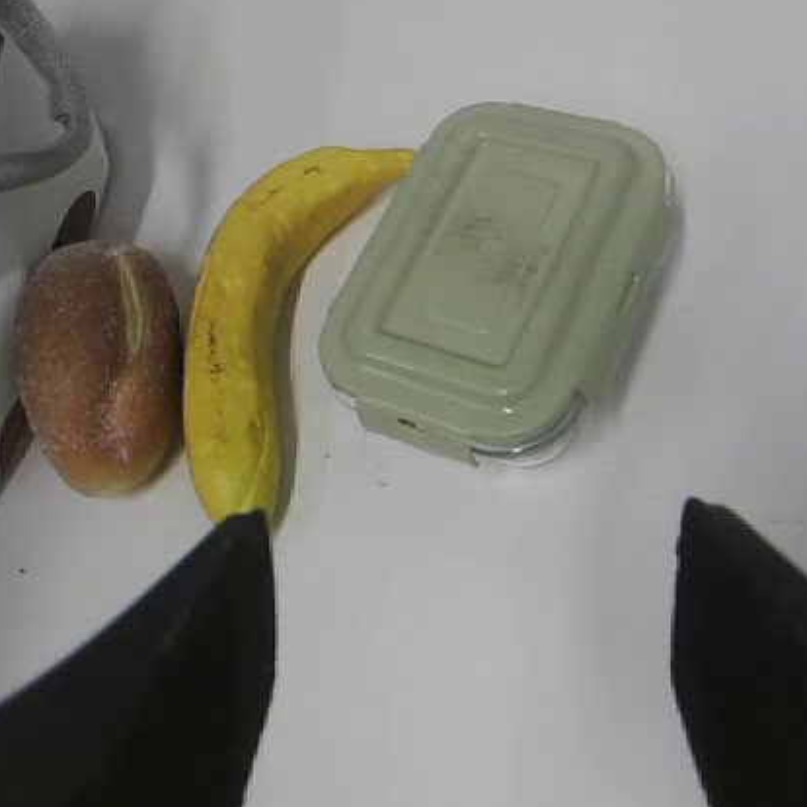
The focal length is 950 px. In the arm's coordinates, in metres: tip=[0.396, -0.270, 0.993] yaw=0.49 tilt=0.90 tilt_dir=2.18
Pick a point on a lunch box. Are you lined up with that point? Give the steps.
Lunch box: at (496, 287)
Spot straight below the gripper: (558, 749)
Offset right in the picture ≈ -0.011 m
Offset up in the picture ≈ 0.151 m
Picture right, in the arm's axes = (cos(yaw), sin(yaw)) = (cos(0.49), sin(0.49)) = (0.882, 0.471)
Picture up, in the arm's axes = (-sin(yaw), cos(yaw)) = (-0.471, 0.882)
Move = offset right × picture right + offset up × picture up = -0.011 × (0.882, 0.471) + 0.151 × (-0.471, 0.882) = (-0.081, 0.128) m
Target = tip + move = (0.396, -0.270) + (-0.081, 0.128) = (0.315, -0.142) m
Length of the move = √((-0.081)² + 0.128²) = 0.151 m
Lined up (within 0.02 m)? 0.151 ≥ 0.02, so no
